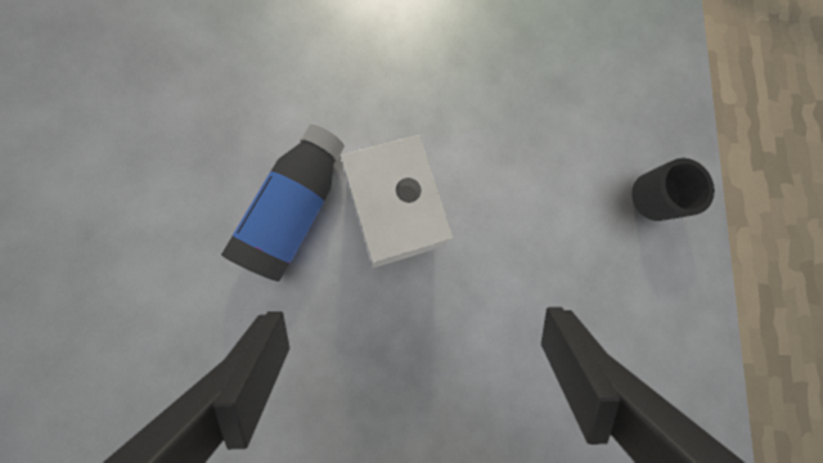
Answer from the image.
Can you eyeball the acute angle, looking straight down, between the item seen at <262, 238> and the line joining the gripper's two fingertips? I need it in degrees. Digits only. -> 63
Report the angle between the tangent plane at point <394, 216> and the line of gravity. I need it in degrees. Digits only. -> 90
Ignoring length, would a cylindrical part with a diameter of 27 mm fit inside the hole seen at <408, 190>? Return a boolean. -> False
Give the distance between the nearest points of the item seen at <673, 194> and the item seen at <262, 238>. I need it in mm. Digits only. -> 247
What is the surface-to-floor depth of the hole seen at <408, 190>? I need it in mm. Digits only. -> 20
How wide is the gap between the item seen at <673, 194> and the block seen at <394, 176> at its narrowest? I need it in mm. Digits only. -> 179
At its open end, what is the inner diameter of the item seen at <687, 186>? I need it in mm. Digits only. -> 38
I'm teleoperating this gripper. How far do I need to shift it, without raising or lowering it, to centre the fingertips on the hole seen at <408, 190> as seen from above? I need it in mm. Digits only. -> 73
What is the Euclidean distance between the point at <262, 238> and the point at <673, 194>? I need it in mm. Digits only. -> 336
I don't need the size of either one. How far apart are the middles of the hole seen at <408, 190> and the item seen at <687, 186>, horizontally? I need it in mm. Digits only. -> 226
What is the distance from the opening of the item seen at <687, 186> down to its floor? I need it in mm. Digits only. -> 28
